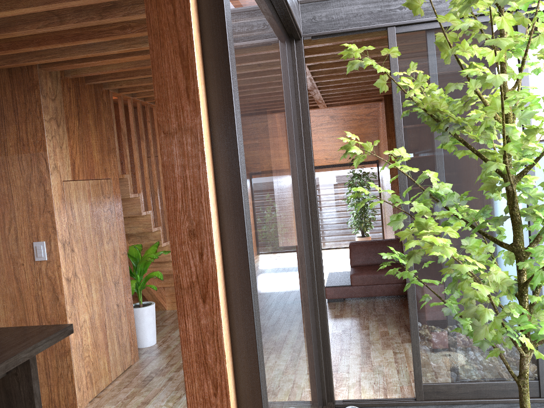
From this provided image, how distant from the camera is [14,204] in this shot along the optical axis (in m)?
3.47

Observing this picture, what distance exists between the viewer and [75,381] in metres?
3.50

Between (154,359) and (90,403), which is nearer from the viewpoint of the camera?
(90,403)

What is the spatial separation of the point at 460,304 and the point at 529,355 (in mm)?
1036

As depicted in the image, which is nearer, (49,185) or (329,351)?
(329,351)

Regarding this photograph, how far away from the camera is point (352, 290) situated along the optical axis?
5.67m

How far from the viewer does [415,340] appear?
3135mm

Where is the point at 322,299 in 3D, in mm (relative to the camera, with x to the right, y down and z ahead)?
(313, 590, 3199)

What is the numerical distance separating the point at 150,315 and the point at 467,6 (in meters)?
4.01

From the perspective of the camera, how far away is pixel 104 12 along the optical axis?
2.53 metres

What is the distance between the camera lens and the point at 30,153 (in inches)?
135

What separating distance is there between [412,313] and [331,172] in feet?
21.2

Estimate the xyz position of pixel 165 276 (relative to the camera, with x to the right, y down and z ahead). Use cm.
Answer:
(-120, 82, 586)

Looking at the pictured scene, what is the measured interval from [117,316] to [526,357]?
3.09m

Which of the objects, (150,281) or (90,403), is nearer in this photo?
(90,403)

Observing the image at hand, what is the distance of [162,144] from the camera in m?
1.12

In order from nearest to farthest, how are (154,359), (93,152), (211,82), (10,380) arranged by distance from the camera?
1. (211,82)
2. (10,380)
3. (93,152)
4. (154,359)

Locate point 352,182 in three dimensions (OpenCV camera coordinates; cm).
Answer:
(139, -37, 895)

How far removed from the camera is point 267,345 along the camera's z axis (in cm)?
166

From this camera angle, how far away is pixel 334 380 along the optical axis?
11.9ft

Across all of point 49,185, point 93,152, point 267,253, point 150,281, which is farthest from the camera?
point 150,281

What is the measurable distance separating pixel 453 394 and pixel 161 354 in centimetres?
252

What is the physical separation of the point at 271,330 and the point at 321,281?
1491mm
